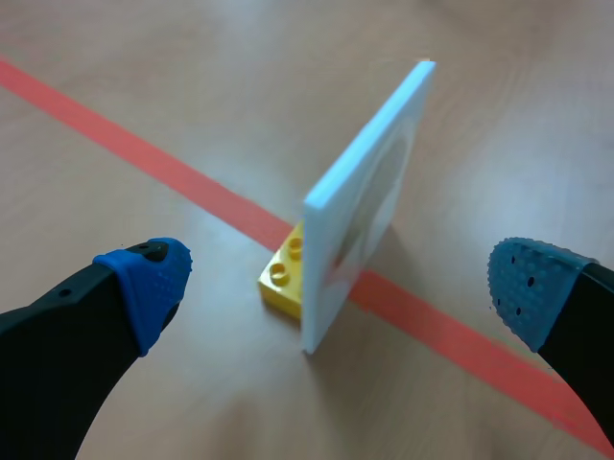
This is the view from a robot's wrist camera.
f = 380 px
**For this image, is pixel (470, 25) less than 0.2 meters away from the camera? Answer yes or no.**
no

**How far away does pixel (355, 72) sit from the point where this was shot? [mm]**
272 millimeters

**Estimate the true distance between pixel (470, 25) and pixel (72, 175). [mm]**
318 millimeters

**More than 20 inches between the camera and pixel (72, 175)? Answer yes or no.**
no

